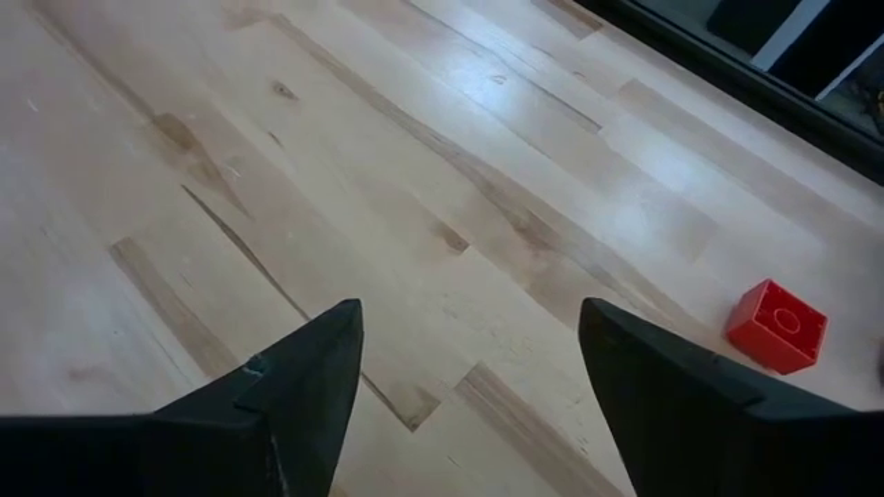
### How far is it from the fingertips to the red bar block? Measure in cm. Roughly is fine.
18 cm

